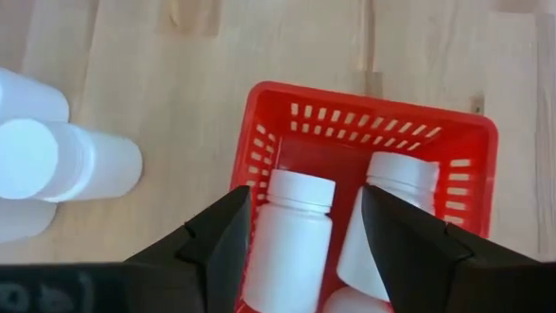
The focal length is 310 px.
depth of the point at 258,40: 204 mm
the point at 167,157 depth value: 201 mm
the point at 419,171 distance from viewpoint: 152 mm
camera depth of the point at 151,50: 208 mm
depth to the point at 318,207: 158 mm
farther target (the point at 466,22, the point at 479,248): the point at 466,22
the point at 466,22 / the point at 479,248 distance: 189 mm
